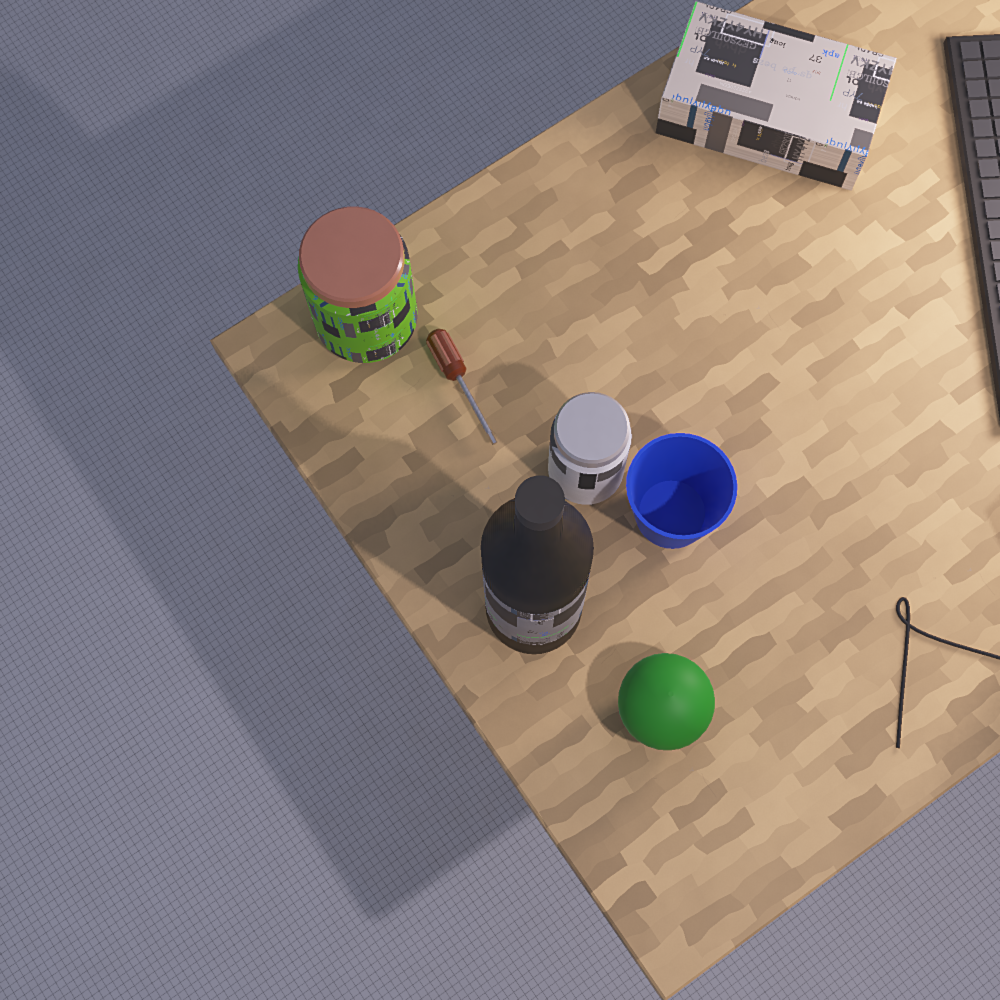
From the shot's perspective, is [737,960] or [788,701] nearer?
[788,701]

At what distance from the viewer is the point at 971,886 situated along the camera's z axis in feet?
5.78

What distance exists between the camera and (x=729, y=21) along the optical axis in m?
1.27

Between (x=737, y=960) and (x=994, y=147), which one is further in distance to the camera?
(x=737, y=960)

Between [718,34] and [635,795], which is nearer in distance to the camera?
[635,795]

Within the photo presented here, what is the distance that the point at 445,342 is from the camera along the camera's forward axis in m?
1.24

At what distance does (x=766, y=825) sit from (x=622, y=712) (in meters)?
0.14

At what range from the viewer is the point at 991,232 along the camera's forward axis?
1265 mm

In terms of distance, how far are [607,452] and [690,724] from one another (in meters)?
0.21

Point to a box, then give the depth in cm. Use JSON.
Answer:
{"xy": [774, 95], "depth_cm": 125.4}

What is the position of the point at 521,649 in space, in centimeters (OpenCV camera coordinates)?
(1.7, 11.6, 117.4)

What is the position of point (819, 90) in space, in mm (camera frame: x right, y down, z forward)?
(264, -339, 1255)

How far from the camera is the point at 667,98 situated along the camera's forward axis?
4.118ft

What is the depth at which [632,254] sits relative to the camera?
128.1 cm

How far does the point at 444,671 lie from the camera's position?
1183mm

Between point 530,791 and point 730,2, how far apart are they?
4.402 ft

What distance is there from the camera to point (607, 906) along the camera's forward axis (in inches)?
44.56

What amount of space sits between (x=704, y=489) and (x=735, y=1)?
3.726 feet
